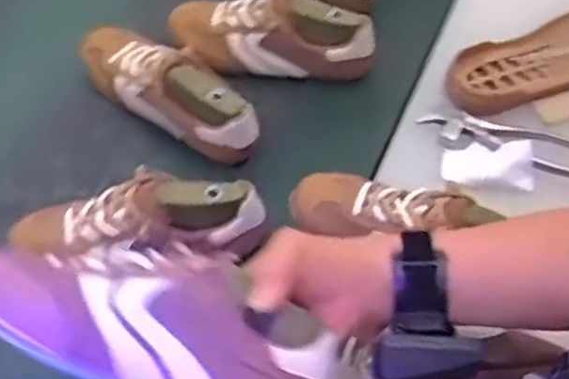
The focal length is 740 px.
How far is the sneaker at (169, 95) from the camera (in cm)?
81.2
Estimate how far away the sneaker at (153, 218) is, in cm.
70.6
